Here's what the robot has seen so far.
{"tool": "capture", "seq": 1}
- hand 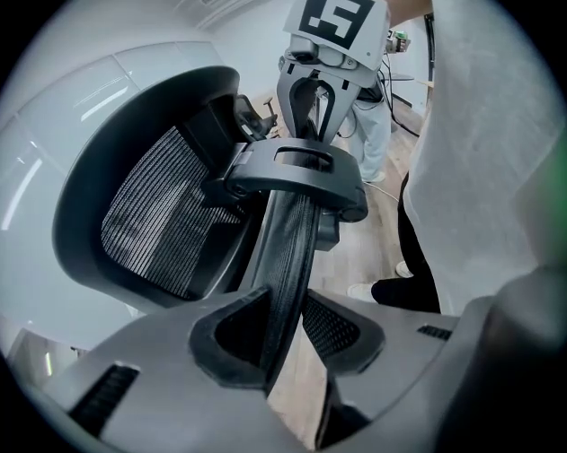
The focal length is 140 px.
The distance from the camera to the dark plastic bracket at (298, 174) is 0.125 metres.
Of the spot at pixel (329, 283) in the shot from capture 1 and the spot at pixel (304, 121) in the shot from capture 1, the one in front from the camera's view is the spot at pixel (304, 121) in the shot from capture 1.
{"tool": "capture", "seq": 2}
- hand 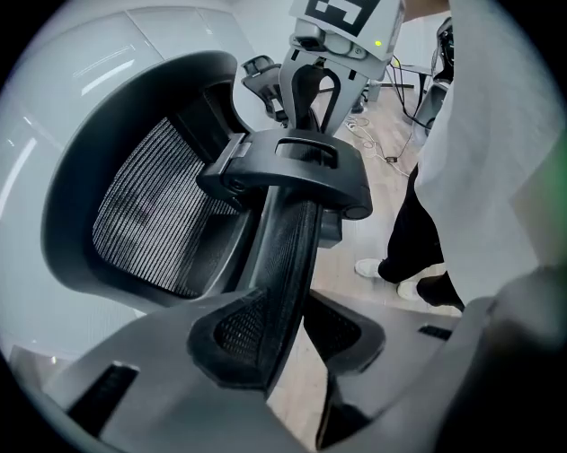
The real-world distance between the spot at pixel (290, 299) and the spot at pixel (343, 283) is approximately 0.844 metres.
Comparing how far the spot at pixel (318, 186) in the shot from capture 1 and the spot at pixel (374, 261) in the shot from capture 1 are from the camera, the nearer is the spot at pixel (318, 186) in the shot from capture 1.
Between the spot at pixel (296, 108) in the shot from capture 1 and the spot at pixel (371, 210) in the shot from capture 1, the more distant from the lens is the spot at pixel (371, 210) in the shot from capture 1.
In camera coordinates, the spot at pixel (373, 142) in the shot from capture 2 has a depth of 1.162 metres.
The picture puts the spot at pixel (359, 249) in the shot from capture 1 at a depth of 0.829 metres.
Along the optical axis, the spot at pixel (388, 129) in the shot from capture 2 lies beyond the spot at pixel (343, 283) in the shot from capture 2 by 0.395 metres.
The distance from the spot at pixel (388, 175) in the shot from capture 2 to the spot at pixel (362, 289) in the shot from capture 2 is 0.973 metres.
